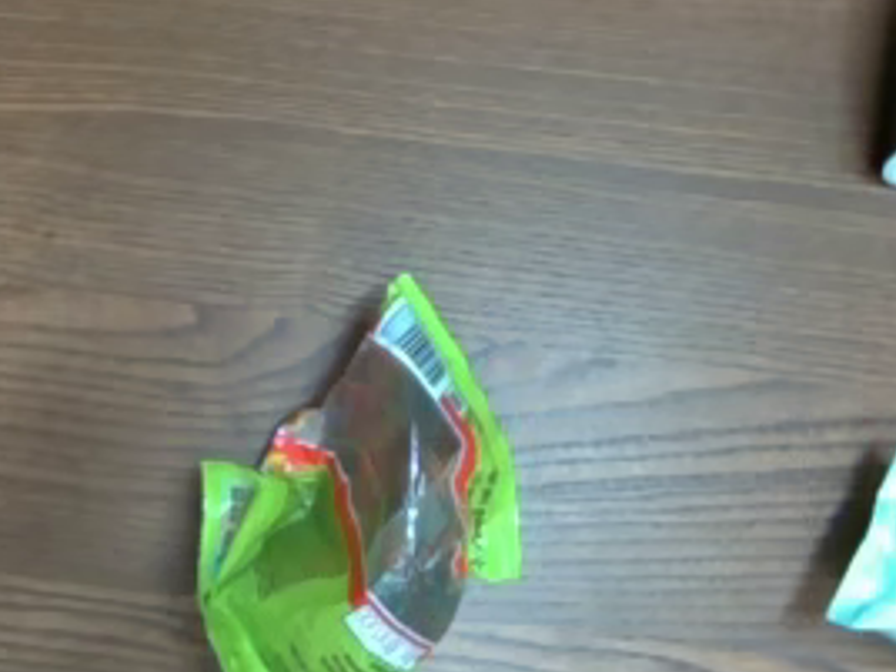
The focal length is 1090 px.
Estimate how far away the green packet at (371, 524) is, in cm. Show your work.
Physical size ≈ 14.4 cm
Endpoints: (222, 667), (491, 411)
Apparent size = sqrt((491 - 222)^2 + (667 - 411)^2) = 371 px
Distance from the camera = focal length * physical size / apparent size = 1090 * 14.4 / 371 = 42.3 cm
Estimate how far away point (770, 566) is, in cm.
46.9
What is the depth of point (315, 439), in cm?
44.3
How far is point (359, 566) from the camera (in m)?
0.400
